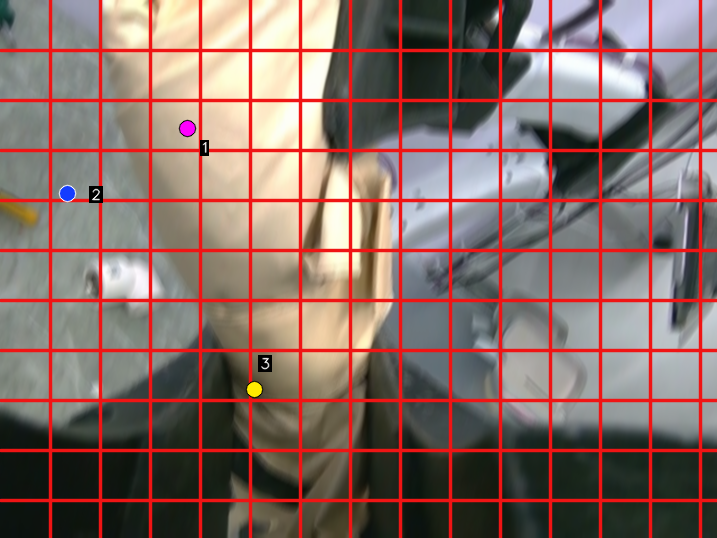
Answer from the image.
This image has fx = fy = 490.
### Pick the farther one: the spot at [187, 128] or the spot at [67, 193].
spot at [67, 193]

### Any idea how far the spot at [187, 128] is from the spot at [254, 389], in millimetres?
60

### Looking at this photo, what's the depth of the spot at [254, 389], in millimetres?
109

